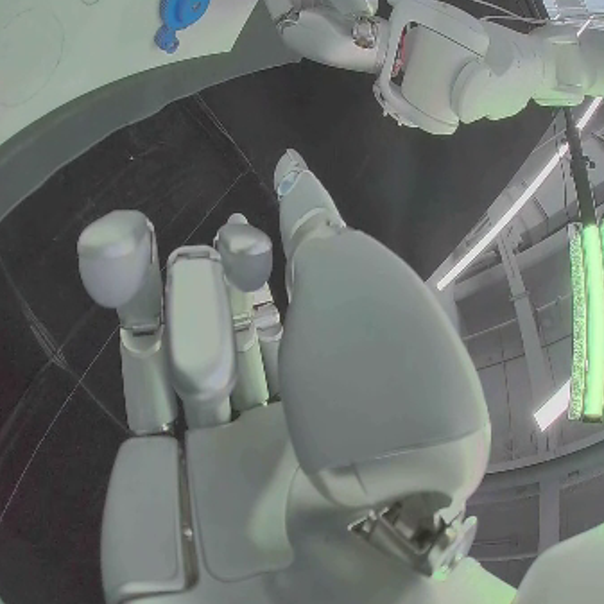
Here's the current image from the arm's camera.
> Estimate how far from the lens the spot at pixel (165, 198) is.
about 71.2 cm
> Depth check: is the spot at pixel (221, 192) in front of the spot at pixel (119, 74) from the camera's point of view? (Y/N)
N
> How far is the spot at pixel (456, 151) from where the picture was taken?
about 90.6 cm
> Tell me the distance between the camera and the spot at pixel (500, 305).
about 227.9 cm
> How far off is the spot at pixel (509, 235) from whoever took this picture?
about 222.9 cm
